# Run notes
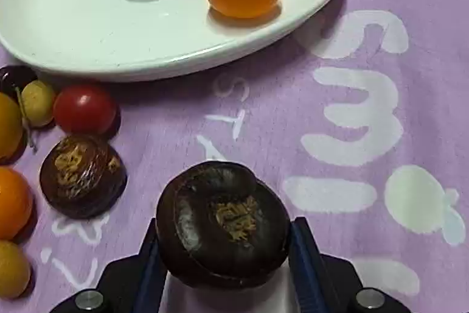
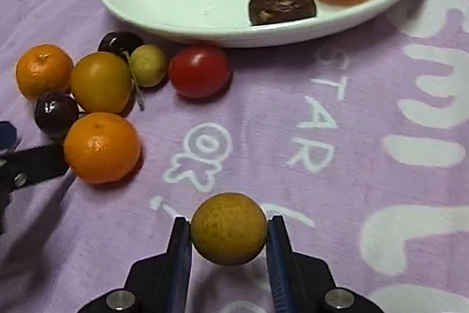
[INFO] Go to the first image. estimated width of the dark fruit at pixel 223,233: 4 centimetres
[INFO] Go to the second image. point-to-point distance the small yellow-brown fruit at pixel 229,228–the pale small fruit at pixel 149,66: 13 centimetres
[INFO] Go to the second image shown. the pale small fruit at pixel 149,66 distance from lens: 21 centimetres
